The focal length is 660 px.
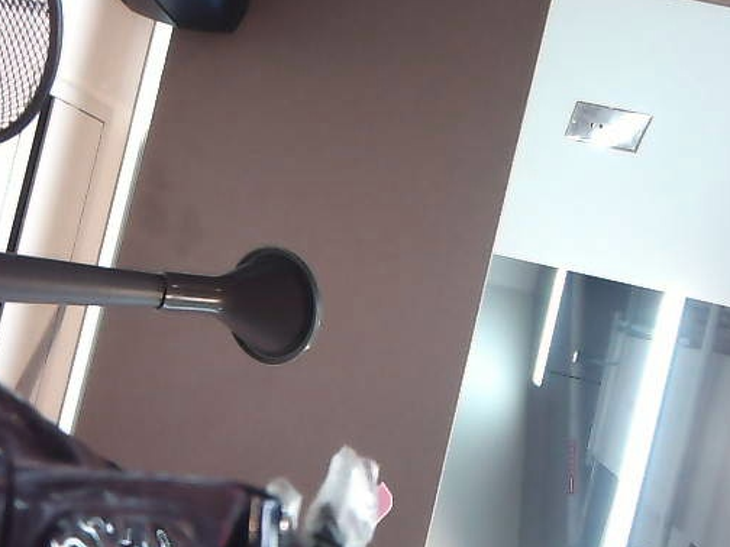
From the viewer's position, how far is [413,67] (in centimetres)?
57.1

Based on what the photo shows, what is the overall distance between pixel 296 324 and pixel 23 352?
1.061ft

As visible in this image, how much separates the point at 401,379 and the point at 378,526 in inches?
4.88

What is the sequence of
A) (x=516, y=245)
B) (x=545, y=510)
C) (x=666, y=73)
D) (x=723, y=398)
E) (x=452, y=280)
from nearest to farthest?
(x=452, y=280) → (x=666, y=73) → (x=516, y=245) → (x=723, y=398) → (x=545, y=510)

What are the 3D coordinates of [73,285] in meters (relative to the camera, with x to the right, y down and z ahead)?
(-0.110, 0.005, 0.249)

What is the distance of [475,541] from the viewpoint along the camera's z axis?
4452 mm

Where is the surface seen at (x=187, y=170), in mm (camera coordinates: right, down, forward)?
(-160, -93, 591)

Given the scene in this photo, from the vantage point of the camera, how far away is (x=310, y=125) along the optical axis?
579 mm

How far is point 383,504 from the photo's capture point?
41.7 centimetres

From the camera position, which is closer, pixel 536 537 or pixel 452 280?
pixel 452 280

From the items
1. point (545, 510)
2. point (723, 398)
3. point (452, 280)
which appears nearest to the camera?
point (452, 280)

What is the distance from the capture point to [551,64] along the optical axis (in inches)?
77.05

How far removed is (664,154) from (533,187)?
0.395 metres

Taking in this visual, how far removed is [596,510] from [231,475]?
3988 millimetres

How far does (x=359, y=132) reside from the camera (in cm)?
57.5

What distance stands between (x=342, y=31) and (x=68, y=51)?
0.741 feet

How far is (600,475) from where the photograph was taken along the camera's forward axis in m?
4.099

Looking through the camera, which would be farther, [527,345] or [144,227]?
[527,345]

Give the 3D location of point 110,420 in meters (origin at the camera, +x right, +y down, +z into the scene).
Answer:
(-0.227, 0.131, 0.593)

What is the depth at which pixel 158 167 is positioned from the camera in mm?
594

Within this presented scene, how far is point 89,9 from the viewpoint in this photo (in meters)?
0.493

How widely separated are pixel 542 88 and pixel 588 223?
48.2cm

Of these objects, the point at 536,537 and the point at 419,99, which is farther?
the point at 536,537
